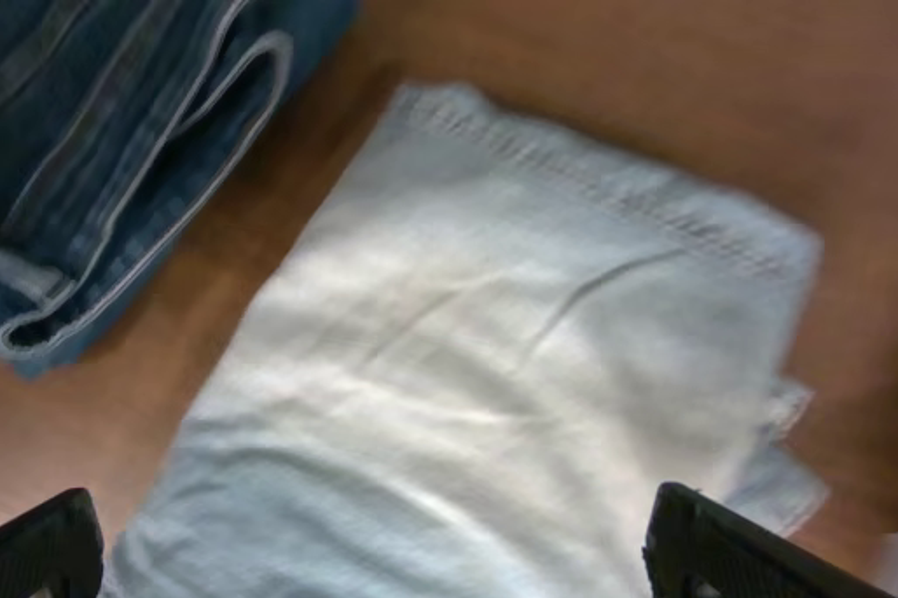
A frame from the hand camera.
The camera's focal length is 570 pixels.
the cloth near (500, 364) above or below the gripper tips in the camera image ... above
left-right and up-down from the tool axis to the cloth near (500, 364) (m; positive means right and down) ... 0.05, 0.04
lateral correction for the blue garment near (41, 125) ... left
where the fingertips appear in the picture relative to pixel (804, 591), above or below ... above
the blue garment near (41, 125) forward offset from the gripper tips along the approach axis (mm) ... 170
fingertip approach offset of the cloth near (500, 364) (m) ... 0.12
